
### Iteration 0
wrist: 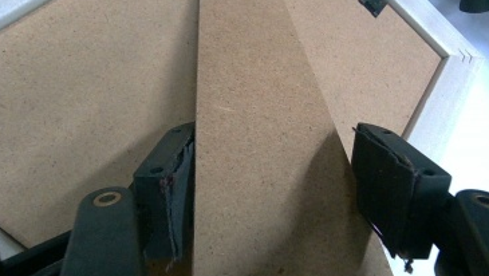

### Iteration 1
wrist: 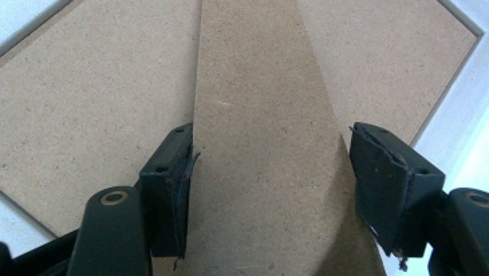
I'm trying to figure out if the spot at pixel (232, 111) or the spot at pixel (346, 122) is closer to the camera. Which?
spot at pixel (232, 111)
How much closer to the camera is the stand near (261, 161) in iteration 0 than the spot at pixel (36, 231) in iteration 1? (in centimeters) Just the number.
3.0
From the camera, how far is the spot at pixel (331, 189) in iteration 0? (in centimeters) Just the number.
8.3
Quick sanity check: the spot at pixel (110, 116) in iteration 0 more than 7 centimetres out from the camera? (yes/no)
yes
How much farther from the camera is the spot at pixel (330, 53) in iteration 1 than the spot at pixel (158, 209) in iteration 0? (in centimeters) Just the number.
10.0
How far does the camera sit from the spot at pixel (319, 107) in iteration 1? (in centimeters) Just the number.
9.6
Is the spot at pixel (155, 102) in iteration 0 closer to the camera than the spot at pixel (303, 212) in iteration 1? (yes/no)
no
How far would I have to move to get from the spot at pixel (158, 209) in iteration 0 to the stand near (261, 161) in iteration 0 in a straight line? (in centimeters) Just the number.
3.0
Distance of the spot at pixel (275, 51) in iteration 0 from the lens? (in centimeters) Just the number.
10.4
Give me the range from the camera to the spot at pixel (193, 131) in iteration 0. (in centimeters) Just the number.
8.9
